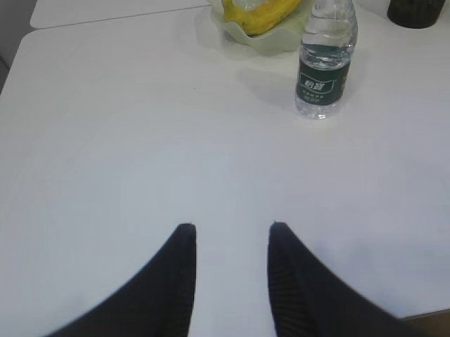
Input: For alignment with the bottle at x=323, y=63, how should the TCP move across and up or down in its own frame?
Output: Right by 10.5 cm and up by 3.4 cm
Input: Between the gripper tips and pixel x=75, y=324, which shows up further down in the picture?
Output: Pixel x=75, y=324
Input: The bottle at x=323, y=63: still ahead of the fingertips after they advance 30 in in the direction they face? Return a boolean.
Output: False
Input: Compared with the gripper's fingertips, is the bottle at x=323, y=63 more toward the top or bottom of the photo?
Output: Top
